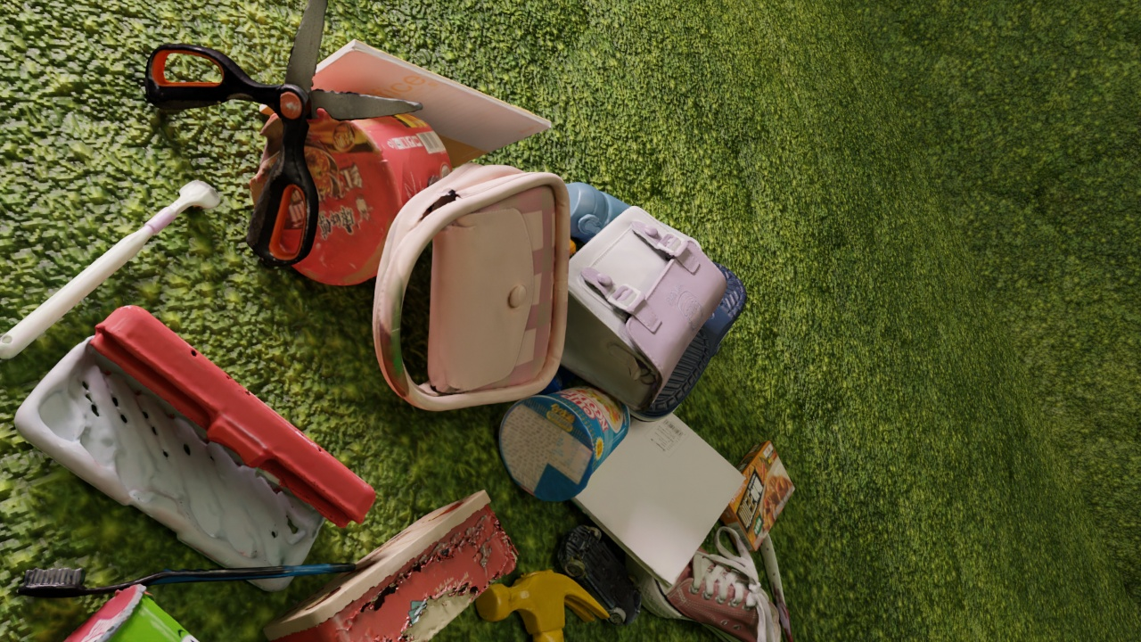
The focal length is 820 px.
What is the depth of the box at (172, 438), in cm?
51.7
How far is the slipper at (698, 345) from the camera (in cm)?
93.8
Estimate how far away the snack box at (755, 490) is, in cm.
101.4
